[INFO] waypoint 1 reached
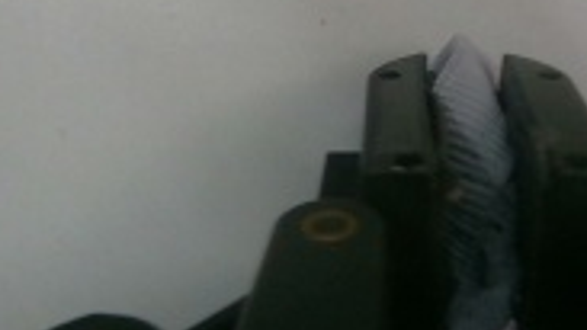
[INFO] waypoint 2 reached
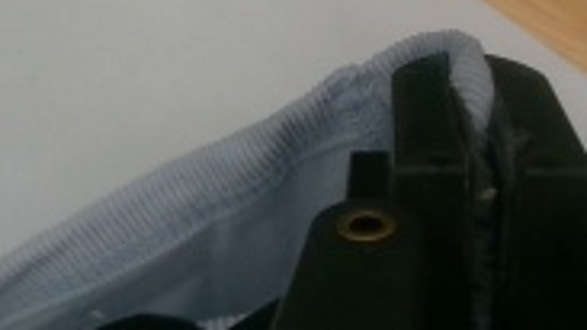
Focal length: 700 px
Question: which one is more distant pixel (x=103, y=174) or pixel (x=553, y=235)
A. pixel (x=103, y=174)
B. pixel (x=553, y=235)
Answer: A

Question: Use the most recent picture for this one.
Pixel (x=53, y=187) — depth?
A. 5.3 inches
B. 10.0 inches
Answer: B

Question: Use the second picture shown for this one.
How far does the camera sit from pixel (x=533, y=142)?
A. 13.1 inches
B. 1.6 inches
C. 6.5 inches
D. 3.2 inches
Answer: D

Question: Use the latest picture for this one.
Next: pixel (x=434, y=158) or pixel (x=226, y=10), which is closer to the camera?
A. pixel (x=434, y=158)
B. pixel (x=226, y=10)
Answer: A

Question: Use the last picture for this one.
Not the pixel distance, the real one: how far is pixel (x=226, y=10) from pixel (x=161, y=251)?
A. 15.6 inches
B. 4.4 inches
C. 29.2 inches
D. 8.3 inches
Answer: B

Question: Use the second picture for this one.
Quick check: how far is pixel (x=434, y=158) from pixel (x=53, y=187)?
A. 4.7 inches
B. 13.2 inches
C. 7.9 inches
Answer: C

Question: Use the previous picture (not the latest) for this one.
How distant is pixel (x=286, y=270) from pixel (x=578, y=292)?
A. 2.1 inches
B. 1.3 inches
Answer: B

